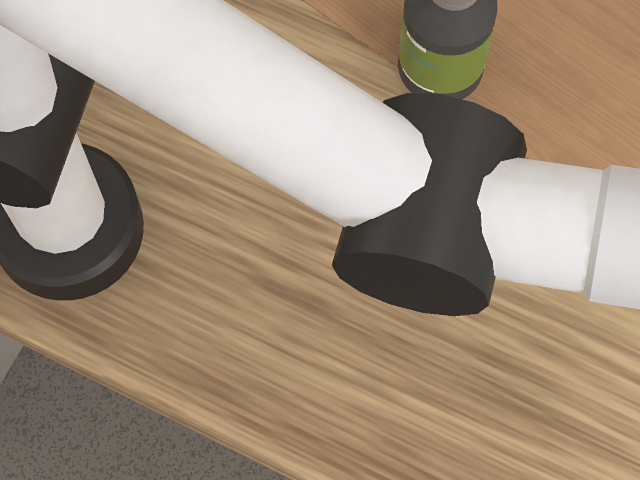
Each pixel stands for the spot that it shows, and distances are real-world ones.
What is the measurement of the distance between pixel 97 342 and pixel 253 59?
0.326 metres

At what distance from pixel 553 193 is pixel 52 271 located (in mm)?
335

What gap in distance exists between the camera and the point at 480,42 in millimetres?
807

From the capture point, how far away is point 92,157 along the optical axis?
0.823 metres

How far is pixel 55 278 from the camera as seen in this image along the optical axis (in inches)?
31.44

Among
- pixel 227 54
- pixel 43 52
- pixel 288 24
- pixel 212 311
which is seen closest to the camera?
pixel 227 54

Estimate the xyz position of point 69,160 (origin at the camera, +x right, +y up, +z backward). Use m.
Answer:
(-0.128, 0.040, -0.716)

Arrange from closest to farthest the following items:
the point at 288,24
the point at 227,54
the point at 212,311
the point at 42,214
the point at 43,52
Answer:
the point at 227,54 → the point at 43,52 → the point at 42,214 → the point at 212,311 → the point at 288,24

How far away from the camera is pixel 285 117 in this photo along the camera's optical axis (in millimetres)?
548

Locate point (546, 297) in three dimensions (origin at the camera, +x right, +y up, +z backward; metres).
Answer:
(0.134, -0.034, -0.830)

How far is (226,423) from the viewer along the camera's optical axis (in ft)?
2.641

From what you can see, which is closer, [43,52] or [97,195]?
[43,52]

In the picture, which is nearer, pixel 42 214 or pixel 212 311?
pixel 42 214

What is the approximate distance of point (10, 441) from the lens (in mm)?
1736

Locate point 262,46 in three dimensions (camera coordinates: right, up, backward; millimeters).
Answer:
(-22, 75, -546)

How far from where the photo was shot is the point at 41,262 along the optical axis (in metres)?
0.802

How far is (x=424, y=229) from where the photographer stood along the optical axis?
57.0 cm

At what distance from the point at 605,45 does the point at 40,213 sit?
0.372 meters

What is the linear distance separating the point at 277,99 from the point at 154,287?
0.310 meters

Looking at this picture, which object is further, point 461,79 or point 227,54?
point 461,79

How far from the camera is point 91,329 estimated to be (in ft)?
2.705

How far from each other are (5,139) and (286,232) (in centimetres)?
23.9

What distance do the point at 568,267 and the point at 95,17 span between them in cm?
21.6
